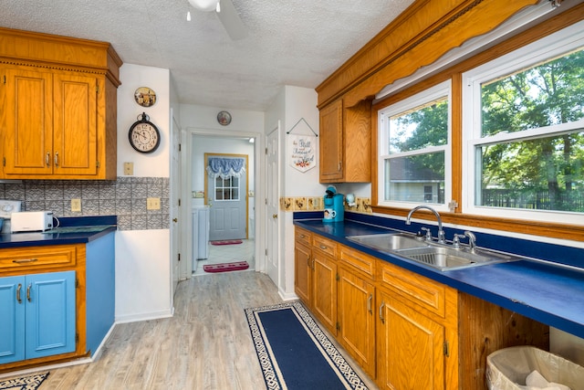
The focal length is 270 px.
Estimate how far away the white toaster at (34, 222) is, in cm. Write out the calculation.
Edge pixels: (10, 222), (53, 220)
Real span ≈ 32.7 cm
Span in the image = sqrt((53 - 10)^2 + (222 - 220)^2) = 43 px
Distance = focal length * real span / span in the image = 270 * 32.7 / 43 = 205.3 cm
